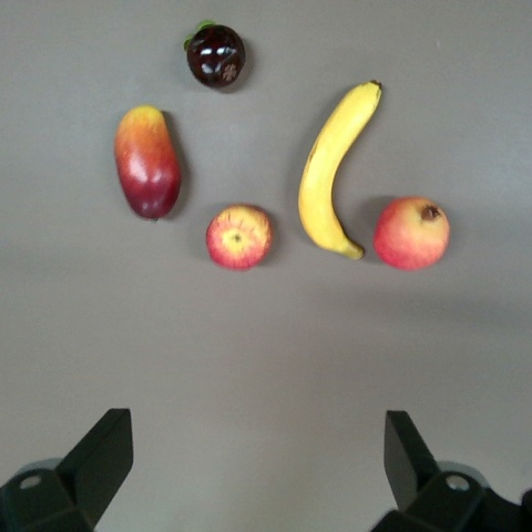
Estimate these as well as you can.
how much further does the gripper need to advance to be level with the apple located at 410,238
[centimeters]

27.4 cm

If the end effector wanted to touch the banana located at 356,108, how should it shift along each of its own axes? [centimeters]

8.3 cm right, 20.5 cm up, 29.6 cm forward

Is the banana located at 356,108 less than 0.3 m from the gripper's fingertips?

no

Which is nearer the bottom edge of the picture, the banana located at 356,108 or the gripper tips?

the gripper tips

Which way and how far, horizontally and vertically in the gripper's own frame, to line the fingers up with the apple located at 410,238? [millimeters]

136 mm right, 71 mm up

